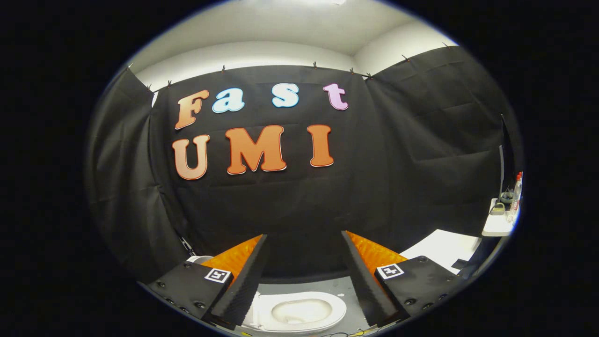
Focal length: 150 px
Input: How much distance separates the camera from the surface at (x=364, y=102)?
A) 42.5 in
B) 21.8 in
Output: A
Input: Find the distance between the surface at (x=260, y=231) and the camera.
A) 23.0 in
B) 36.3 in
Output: B
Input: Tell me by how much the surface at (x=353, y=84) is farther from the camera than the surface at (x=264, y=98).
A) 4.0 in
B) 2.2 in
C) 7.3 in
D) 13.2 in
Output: C
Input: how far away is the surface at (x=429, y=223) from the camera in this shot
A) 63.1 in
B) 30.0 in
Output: B
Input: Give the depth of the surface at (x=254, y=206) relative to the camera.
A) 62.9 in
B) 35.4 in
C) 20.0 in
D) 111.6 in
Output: B
